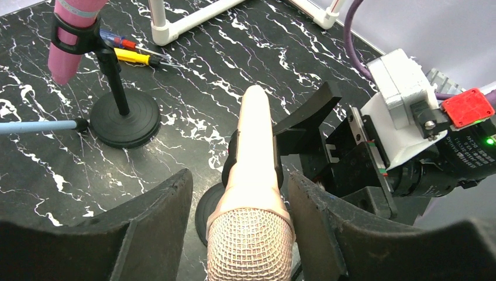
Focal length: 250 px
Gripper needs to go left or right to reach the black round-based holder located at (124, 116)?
left
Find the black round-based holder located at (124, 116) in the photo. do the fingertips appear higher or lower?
lower
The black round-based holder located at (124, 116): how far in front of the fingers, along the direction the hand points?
218 millimeters
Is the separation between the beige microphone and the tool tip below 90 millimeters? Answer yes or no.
yes
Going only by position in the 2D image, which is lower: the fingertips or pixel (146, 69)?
the fingertips
